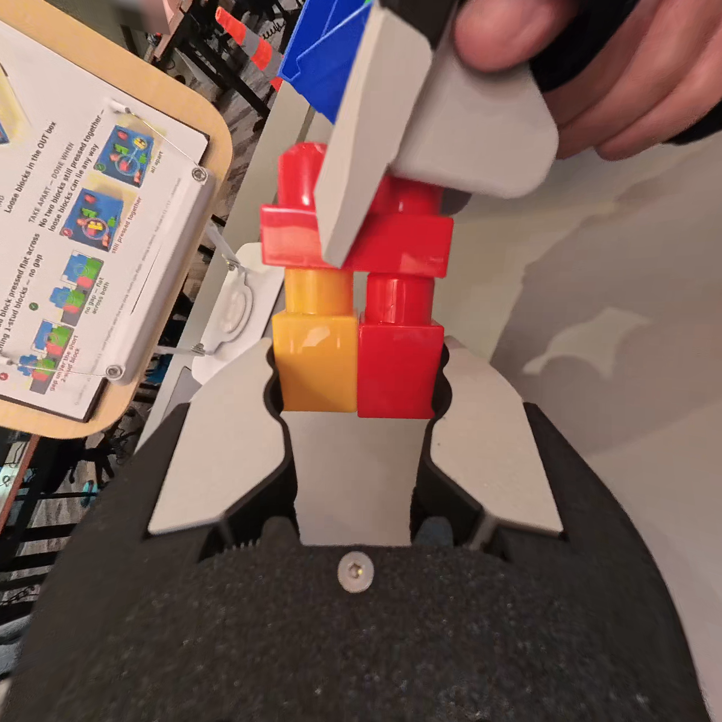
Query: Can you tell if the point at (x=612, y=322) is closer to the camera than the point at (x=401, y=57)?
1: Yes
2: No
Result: 2
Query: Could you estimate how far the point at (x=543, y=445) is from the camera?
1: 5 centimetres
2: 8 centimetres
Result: 2
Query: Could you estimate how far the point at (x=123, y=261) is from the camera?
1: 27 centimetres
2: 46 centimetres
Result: 1
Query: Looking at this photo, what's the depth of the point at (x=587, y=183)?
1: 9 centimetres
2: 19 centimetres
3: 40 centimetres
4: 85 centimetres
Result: 2
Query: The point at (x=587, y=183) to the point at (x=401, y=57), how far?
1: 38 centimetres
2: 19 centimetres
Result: 2
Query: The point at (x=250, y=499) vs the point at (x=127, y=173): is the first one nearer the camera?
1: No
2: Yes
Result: 2
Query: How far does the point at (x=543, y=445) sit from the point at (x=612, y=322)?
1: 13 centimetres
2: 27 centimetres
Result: 1
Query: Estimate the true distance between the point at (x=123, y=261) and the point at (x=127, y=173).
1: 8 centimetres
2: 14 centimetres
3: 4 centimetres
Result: 1
